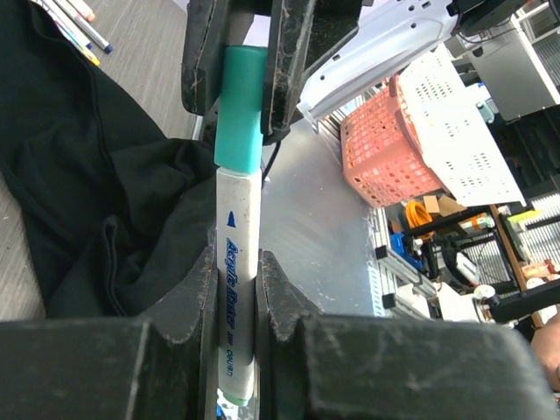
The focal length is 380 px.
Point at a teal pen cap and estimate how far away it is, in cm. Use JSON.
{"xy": [241, 109], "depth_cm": 9.9}
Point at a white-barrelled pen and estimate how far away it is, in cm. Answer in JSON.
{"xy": [238, 254], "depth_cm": 11.2}
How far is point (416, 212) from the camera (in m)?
3.497
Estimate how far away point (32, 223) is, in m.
0.327
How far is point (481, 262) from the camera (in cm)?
333.3
